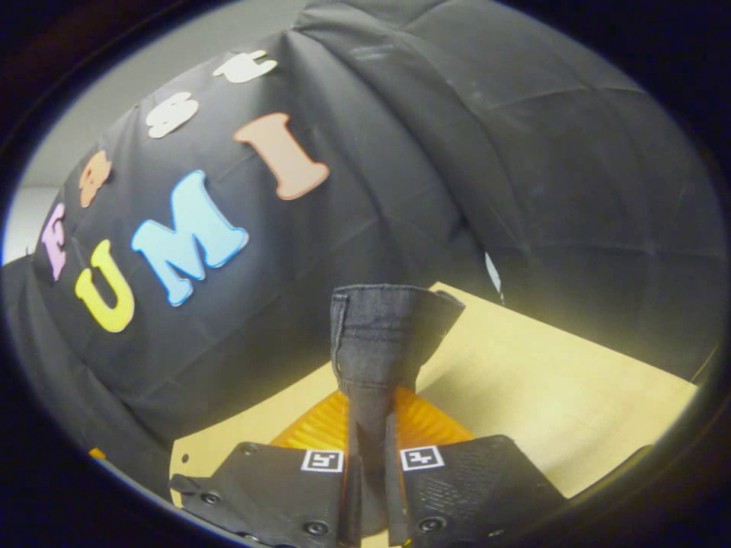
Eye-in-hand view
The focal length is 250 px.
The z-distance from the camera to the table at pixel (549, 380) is 22.7 centimeters.
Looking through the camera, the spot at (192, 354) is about 58.9 centimeters away.
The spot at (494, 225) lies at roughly 62.2 centimeters from the camera.
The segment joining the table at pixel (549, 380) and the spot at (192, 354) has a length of 88.6 centimeters.
